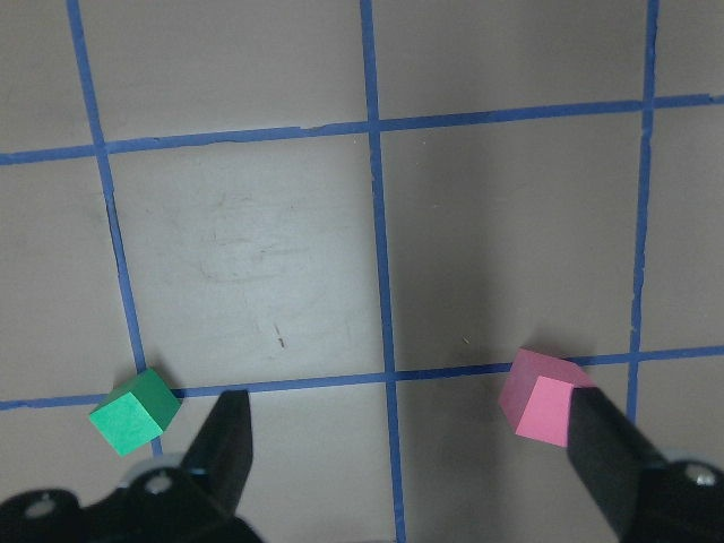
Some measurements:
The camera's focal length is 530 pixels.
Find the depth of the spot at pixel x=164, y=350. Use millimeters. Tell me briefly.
Close to 505 millimetres.
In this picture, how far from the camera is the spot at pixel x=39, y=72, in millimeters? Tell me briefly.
The depth is 442 millimetres.
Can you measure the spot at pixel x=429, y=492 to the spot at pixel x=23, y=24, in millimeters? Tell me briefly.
I get 567 millimetres.
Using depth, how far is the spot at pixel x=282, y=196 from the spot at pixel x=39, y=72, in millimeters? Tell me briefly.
roughly 225 millimetres
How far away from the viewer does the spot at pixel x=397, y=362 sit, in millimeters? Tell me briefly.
511 millimetres from the camera.
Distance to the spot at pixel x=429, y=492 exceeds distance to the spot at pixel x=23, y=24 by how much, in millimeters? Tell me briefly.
116 millimetres, approximately.
